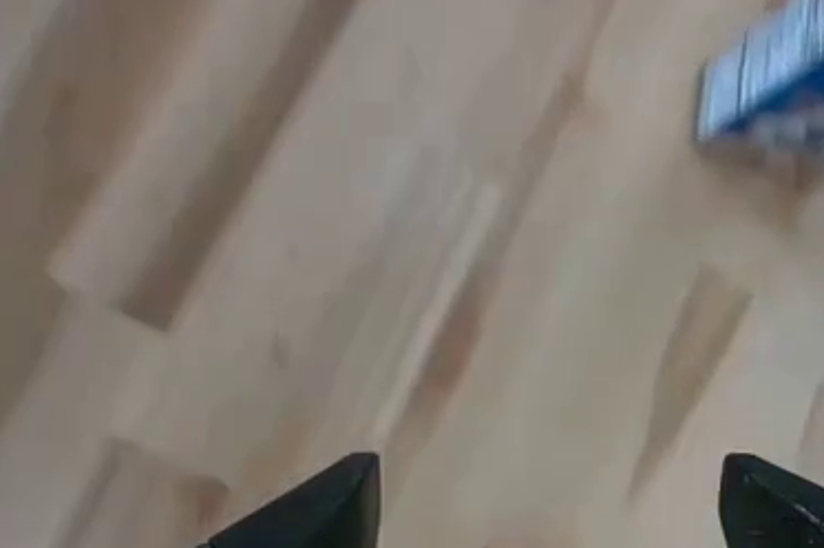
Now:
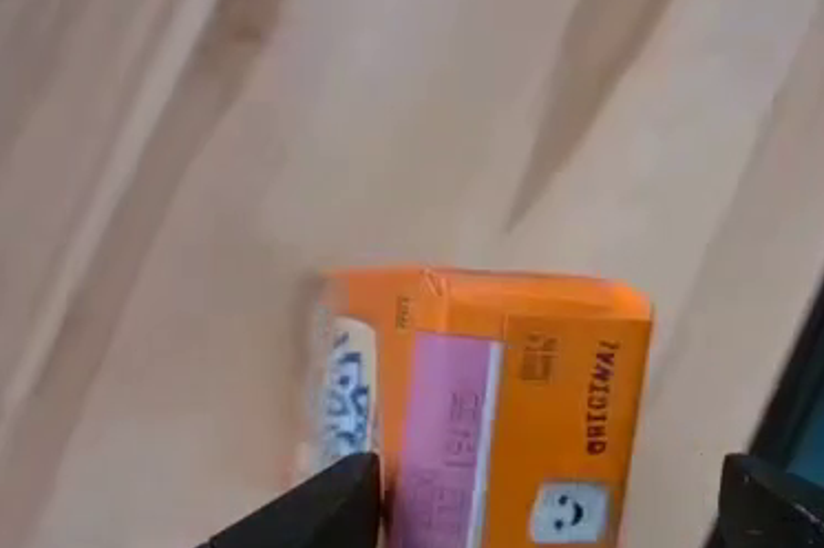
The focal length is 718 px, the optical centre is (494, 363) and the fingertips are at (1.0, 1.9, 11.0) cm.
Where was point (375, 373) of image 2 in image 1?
out of view
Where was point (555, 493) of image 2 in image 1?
out of view
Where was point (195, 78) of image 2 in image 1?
[409, 414]
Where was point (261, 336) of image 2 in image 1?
out of view
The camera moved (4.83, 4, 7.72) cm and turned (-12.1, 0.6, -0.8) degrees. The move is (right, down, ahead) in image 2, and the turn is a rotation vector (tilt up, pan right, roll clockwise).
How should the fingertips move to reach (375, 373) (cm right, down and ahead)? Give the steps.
Match in image 1: out of view, so can't triangulate
Estimated depth ≈ 12.1 cm
Right of the camera = (x − centre x) × depth / focal length = (375 − 494) × 12.1 / 718 = -2.0 cm
Down from the camera = (y − centre y) × depth / focal length = (373 − 363) × 12.1 / 718 = 0.2 cm
Offset = (right, down, depth) − fingertips = (-2.0, 0.2, 12.1) − (1.0, 1.9, 11.0) = (-3.0, -1.7, 1.1) cm
Between the fingers? no
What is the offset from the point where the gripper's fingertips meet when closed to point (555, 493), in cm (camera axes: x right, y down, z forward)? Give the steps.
Match in image 1: out of view, so can't triangulate
Estimated depth ≈ 10.2 cm
Right of the camera = (x − centre x) × depth / focal length = (555 − 494) × 10.2 / 718 = 0.9 cm
Down from the camera = (y − centre y) × depth / focal length = (493 − 363) × 10.2 / 718 = 1.8 cm
Offset = (right, down, depth) − fingertips = (0.9, 1.8, 10.2) − (1.0, 1.9, 11.0) = (-0.1, -0.1, -0.8) cm
Between the fingers? yes
